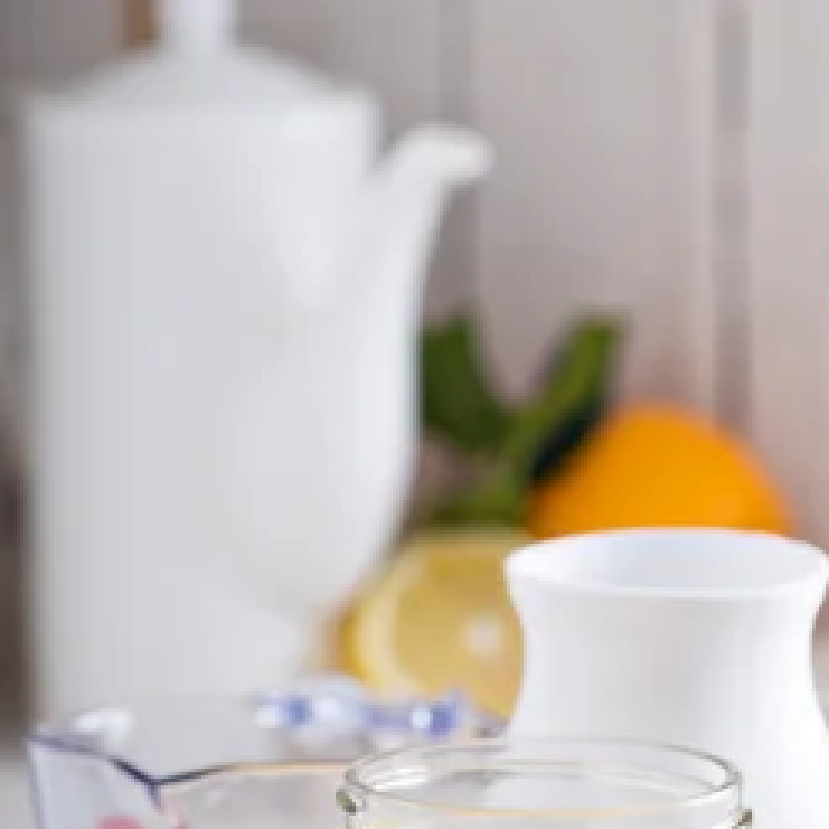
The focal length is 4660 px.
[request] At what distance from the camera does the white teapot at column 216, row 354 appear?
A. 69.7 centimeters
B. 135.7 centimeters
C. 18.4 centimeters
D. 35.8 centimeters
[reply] B.
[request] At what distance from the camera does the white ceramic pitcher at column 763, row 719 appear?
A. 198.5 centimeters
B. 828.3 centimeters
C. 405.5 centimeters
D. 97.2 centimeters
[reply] D.
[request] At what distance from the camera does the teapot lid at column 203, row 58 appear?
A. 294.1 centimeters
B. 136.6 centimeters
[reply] B.
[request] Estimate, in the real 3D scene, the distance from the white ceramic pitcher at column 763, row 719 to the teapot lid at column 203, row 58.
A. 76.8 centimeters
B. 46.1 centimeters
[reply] B.
